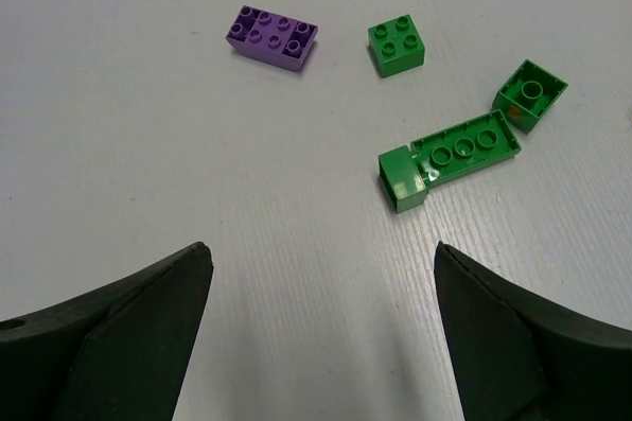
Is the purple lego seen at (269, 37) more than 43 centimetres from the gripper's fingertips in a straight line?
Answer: No.
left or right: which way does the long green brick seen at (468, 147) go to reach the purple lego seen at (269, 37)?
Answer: Left.
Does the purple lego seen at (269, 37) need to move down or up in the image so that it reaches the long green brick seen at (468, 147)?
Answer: Down.
